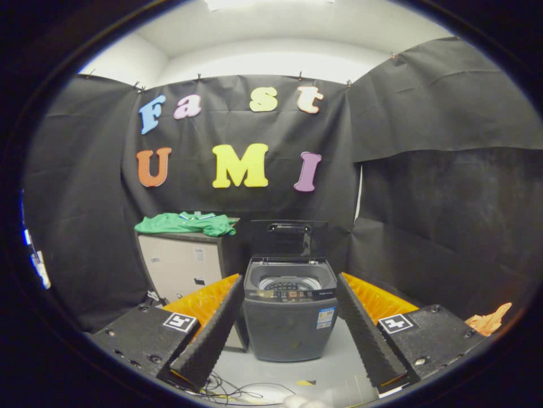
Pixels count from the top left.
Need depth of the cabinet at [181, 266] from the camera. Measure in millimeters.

602 mm

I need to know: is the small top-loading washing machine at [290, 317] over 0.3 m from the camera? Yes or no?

yes

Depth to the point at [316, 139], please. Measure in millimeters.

1119 mm

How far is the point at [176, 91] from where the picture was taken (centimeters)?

101.6 cm

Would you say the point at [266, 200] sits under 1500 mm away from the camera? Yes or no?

yes

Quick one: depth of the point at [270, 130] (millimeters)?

1104 mm

